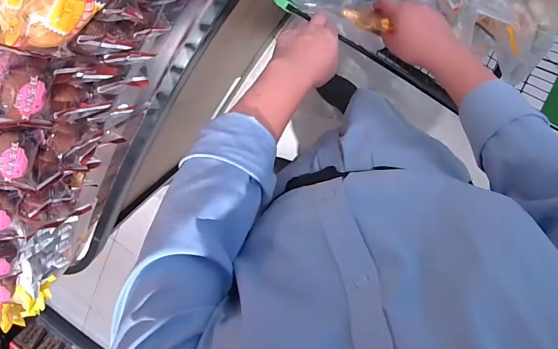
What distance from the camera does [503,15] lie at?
23.70 inches

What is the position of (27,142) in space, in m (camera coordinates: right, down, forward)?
(-0.304, -0.035, 0.381)

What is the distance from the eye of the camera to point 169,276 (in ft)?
0.963

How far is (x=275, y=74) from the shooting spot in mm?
444

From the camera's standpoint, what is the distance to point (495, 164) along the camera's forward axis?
13.92 inches

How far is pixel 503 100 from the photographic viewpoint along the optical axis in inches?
13.65

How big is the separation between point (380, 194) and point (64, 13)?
1.117ft

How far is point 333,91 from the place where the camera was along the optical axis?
1330mm

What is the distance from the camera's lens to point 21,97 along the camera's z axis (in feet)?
1.098

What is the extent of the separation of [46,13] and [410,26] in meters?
0.425

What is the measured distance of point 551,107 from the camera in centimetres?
68.1

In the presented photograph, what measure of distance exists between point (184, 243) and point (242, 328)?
0.086 m

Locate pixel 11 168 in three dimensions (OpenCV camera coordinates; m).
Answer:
(-0.329, -0.005, 0.377)

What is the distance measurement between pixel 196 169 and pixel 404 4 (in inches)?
13.58

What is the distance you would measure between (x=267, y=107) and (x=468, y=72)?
24.5 cm

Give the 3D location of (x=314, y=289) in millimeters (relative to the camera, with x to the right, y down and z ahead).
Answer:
(27, 91, 290)

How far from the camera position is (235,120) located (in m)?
0.386
